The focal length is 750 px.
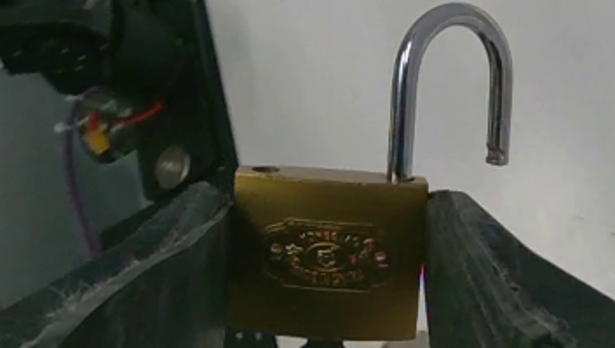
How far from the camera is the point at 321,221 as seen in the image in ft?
0.477

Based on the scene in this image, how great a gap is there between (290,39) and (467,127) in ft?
0.485

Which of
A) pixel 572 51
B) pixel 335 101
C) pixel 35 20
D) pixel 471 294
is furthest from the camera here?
pixel 335 101

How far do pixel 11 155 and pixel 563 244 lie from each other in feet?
1.594

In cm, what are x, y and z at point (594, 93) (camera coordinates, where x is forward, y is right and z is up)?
(37.1, 14.6, 4.1)

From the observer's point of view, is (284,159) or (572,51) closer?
(572,51)

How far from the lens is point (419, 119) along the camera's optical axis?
428 millimetres

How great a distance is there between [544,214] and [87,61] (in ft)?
0.941

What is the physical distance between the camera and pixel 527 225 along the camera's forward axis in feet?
1.249

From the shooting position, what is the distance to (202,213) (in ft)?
0.377

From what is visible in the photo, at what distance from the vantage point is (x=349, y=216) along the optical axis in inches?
5.70

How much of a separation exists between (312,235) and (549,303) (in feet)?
0.221

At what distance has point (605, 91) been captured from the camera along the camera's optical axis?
14.47 inches

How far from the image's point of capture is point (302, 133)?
47.8 cm

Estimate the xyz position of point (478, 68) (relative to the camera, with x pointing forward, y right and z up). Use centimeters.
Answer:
(41.1, 9.5, 5.9)

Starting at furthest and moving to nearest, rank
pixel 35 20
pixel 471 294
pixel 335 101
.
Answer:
pixel 335 101
pixel 35 20
pixel 471 294

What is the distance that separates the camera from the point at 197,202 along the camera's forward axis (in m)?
0.121

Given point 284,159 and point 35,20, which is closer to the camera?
point 35,20

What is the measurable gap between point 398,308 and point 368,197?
2.3 cm

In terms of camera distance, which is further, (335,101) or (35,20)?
(335,101)

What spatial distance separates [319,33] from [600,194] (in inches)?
8.17

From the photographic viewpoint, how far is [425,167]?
0.421m

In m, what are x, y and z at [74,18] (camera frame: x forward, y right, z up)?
(0.436, -0.135, 0.091)
